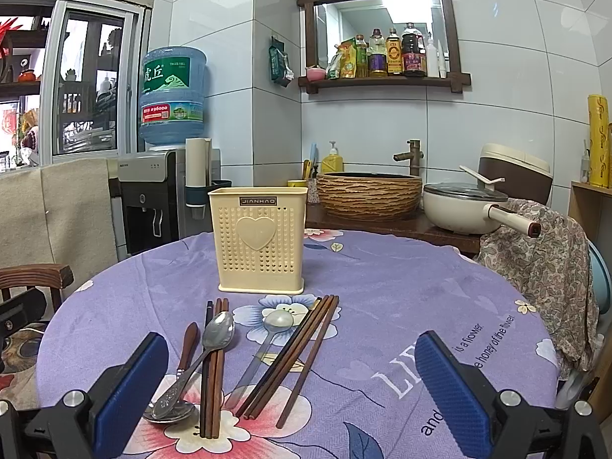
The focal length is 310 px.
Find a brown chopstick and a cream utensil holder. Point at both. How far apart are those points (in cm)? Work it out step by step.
Brown chopstick: at (330, 313), depth ≈ 39.4 cm
Cream utensil holder: at (258, 223), depth ≈ 43.1 cm
Offset in the image plane ≈ 15.5 cm
Depth offset = 43.1 - 39.4 = 3.7 cm
Total distance = √(offset in the image plane² + depth offset²) = √(15.5² + 3.7²) = 15.9 cm
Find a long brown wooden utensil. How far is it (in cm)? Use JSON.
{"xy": [305, 322], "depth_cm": 37.5}
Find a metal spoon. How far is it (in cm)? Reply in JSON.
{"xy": [219, 331], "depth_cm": 32.2}
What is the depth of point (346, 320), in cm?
37.7
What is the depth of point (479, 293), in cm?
41.8
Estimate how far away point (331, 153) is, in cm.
130.8
